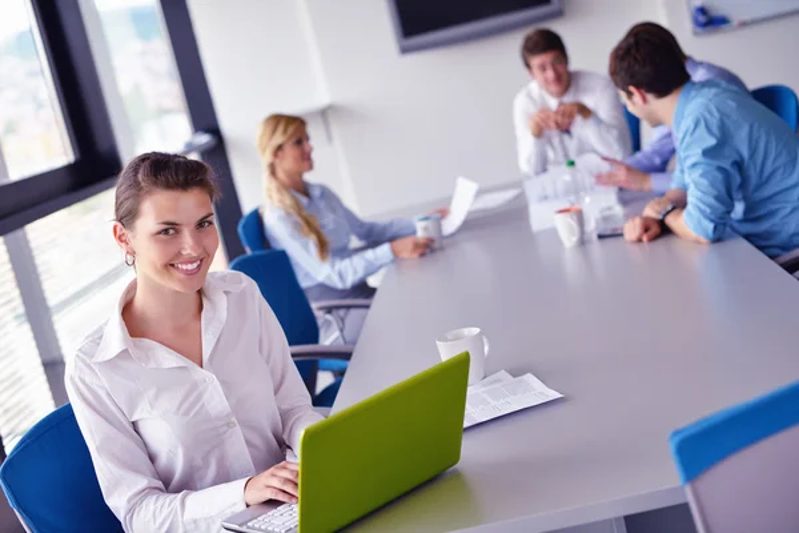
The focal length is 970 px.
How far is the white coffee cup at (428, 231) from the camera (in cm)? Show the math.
Endpoints: (433, 214), (433, 249)
Actual size ~ 11.7 cm
Size in pixels = 249 - 214 = 35 px
Distance from the camera = focal length * actual size / size in pixels = 970 * 11.7 / 35 = 324.3 cm
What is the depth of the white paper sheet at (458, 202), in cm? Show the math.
Endpoints: (468, 178), (447, 236)
Actual size ~ 21.7 cm
Size in pixels = sqrt((468 - 447)**2 + (236 - 178)**2) = 62 px
Distance from the camera = focal length * actual size / size in pixels = 970 * 21.7 / 62 = 339.5 cm
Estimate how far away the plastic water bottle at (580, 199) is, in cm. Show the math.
Endpoints: (573, 159), (590, 236)
Actual size ~ 28.0 cm
Size in pixels = sqrt((590 - 573)**2 + (236 - 159)**2) = 79 px
Distance from the camera = focal length * actual size / size in pixels = 970 * 28.0 / 79 = 343.8 cm
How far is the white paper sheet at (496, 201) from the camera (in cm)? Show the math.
Endpoints: (471, 205), (521, 192)
Actual size ~ 19.6 cm
Size in pixels = sqrt((521 - 471)**2 + (205 - 192)**2) = 52 px
Distance from the camera = focal length * actual size / size in pixels = 970 * 19.6 / 52 = 365.6 cm
